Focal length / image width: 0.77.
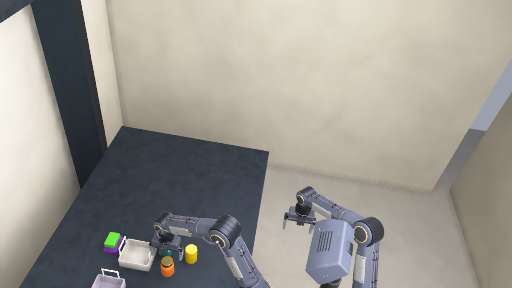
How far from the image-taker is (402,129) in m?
3.169

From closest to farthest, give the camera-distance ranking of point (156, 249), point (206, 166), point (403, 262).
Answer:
1. point (156, 249)
2. point (206, 166)
3. point (403, 262)

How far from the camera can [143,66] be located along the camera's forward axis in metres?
3.114

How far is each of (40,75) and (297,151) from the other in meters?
2.058

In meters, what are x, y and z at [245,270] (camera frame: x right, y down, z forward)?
(-0.037, 0.448, 1.405)

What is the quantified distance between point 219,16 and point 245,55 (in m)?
0.338

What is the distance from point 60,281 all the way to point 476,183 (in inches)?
118.84

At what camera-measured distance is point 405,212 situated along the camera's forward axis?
11.075 ft

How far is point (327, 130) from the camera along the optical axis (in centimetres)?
327.6

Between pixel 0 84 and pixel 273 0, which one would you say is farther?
pixel 273 0

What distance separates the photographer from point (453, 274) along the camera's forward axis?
2.966 m

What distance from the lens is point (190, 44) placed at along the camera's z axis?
2933mm

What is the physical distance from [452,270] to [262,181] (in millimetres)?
1765

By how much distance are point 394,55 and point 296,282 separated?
1728 millimetres

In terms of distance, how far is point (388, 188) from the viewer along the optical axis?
3.569m

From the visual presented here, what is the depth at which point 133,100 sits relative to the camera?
3.347 m

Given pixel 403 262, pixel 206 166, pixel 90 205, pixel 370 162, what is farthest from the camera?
pixel 370 162

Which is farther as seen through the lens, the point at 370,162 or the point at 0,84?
the point at 370,162

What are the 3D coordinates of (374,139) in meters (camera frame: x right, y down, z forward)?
(0.977, -0.037, 3.271)

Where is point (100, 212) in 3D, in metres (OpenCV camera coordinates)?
(-0.787, 0.347, 2.007)

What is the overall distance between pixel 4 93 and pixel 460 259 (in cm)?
323.9

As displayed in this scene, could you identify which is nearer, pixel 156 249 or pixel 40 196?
pixel 156 249

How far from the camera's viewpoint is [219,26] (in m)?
2.810
